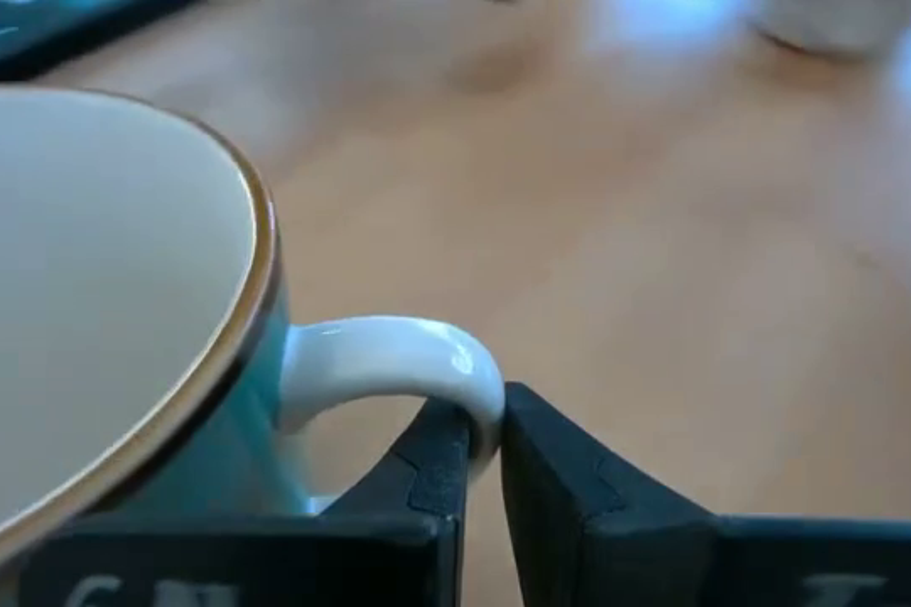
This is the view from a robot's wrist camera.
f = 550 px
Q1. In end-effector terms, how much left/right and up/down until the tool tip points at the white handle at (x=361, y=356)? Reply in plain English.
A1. Before approaching the white handle at (x=361, y=356), the arm must first move 0.021 meters to the left and 0.017 meters up.

